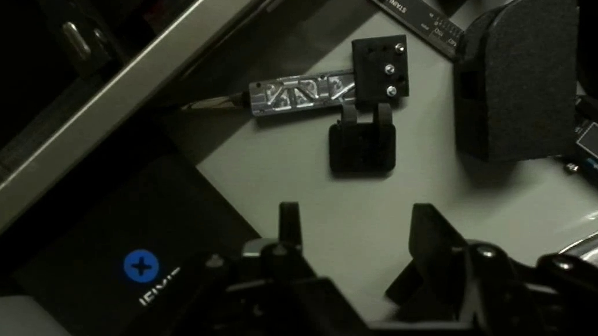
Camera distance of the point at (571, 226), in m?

Looks like 0.273 meters.

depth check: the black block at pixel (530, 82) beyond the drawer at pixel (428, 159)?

no

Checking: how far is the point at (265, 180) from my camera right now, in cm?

Maybe 27.7 centimeters.

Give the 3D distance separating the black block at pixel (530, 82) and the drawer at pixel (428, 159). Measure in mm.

Approximately 70 millimeters.

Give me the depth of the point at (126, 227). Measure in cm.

That's 24.9 centimeters.

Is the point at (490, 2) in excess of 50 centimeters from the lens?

no

